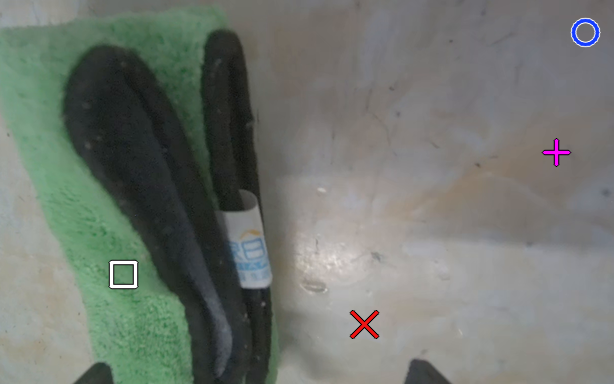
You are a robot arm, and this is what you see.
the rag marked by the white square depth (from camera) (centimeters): 9.6
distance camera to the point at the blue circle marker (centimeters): 10.5
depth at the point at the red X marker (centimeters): 15.1
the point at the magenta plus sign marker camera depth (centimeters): 11.7
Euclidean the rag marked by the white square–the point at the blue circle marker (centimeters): 14.7
